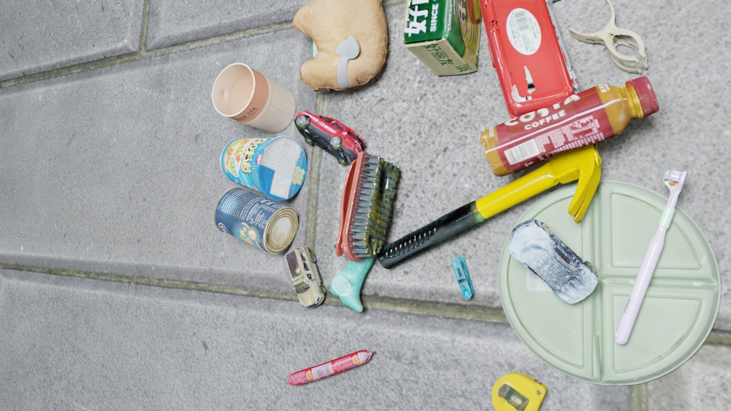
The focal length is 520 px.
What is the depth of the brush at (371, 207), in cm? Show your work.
Opposite edges: (377, 155), (353, 261)
True span across the line of sight ≈ 14.7 cm
Apparent span = √((377 − 353)² + (261 − 155)²) = 109 px
Depth = focal length × true span ÷ apparent span = 520 × 14.7 ÷ 109 = 70.1 cm
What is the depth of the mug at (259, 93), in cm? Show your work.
Opposite edges: (215, 79), (291, 122)
True span across the line of sight ≈ 13.7 cm
Apparent span = √((291 − 215)² + (122 − 79)²) = 87 px
Depth = focal length × true span ÷ apparent span = 520 × 13.7 ÷ 87 = 81.9 cm
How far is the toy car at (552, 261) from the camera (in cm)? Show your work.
Opposite edges: (514, 227), (590, 294)
True span across the line of sight ≈ 11.0 cm
Apparent span = √((590 − 514)² + (294 − 227)²) = 101 px
Depth = focal length × true span ÷ apparent span = 520 × 11.0 ÷ 101 = 56.6 cm
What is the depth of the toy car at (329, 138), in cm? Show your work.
Opposite edges: (296, 115), (358, 153)
True span across the line of sight ≈ 10.8 cm
Apparent span = √((358 − 296)² + (153 − 115)²) = 73 px
Depth = focal length × true span ÷ apparent span = 520 × 10.8 ÷ 73 = 76.9 cm
